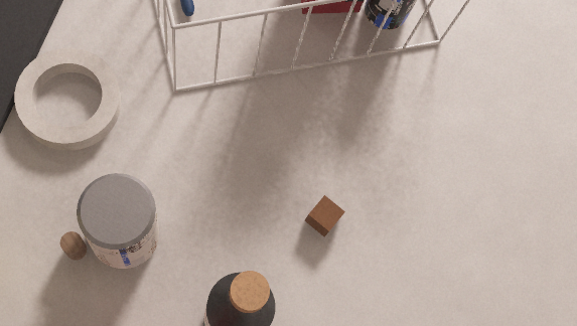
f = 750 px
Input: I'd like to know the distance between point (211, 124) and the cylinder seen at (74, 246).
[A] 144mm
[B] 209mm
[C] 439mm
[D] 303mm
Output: [B] 209mm
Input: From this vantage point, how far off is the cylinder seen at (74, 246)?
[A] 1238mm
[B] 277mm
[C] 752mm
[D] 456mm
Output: [C] 752mm
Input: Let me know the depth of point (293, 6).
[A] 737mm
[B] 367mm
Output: [A] 737mm
